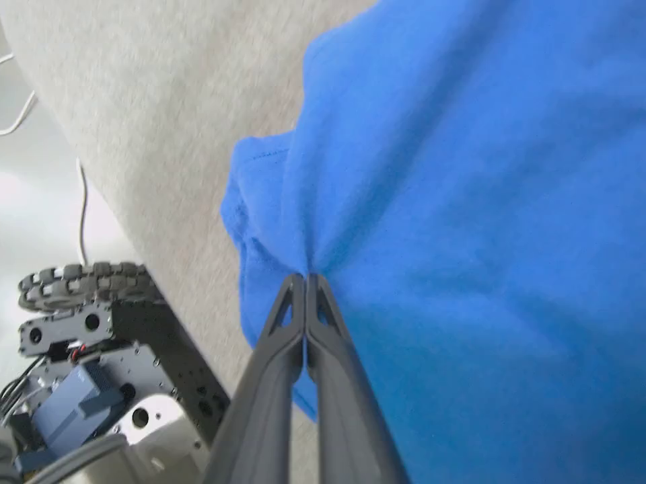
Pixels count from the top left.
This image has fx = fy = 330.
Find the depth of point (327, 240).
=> Roughly 135 mm
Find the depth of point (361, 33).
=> Roughly 140 mm
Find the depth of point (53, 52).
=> Roughly 248 mm
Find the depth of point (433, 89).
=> Roughly 128 mm
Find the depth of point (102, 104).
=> Roughly 218 mm
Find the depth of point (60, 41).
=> Roughly 248 mm
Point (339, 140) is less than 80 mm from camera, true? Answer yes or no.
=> No
